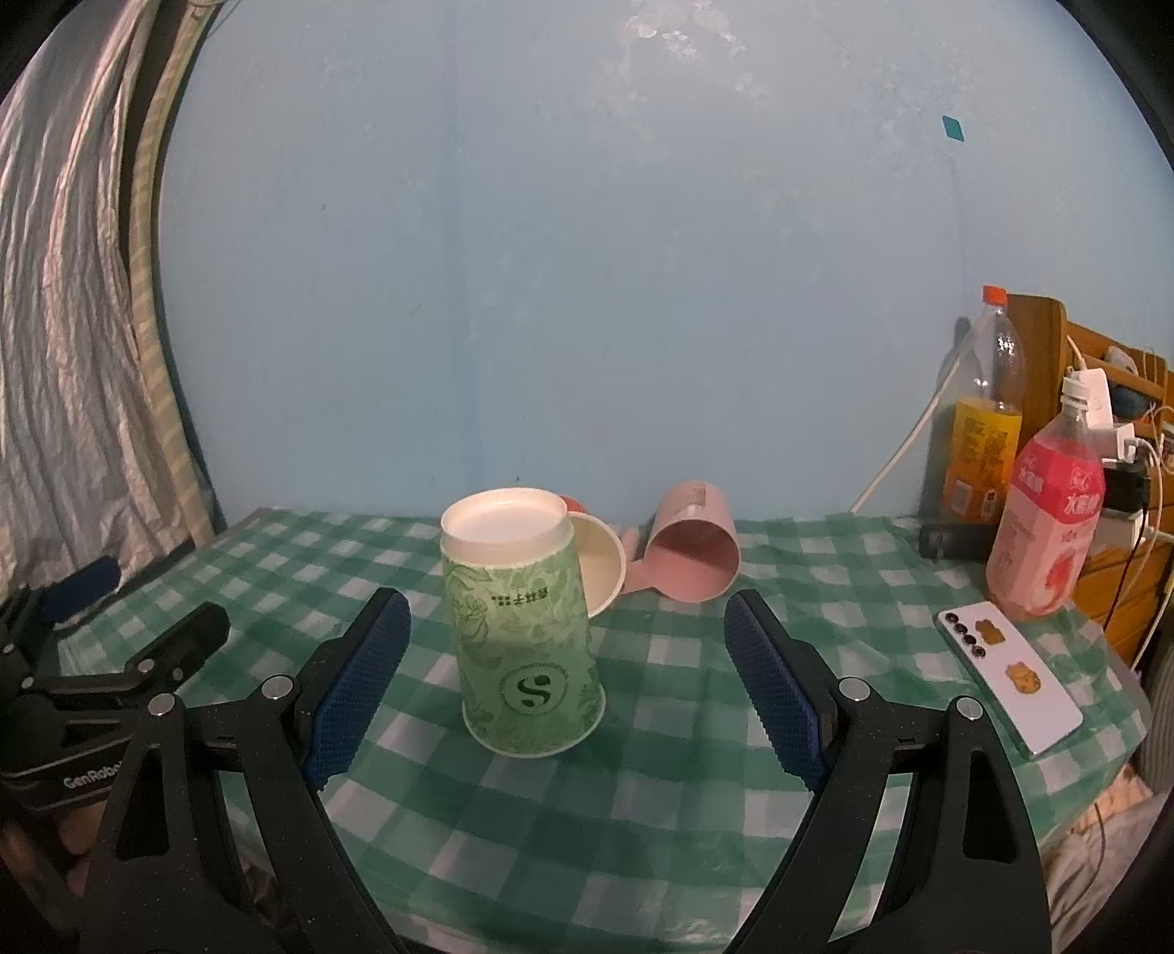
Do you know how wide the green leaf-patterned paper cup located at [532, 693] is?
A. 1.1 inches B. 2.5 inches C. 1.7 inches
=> B. 2.5 inches
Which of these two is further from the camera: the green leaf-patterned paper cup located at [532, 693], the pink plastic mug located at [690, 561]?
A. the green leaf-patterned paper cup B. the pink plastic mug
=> B. the pink plastic mug
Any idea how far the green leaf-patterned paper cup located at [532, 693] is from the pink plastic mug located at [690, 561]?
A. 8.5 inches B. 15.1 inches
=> A. 8.5 inches
